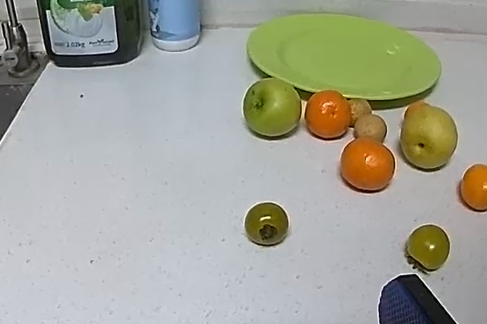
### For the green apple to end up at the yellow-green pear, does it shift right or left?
right

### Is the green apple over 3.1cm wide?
yep

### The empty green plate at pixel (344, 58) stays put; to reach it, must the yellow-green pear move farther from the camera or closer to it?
farther

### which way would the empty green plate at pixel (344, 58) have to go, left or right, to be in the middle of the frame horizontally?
left

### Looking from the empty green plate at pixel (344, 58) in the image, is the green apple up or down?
down

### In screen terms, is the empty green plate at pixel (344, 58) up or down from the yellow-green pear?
up

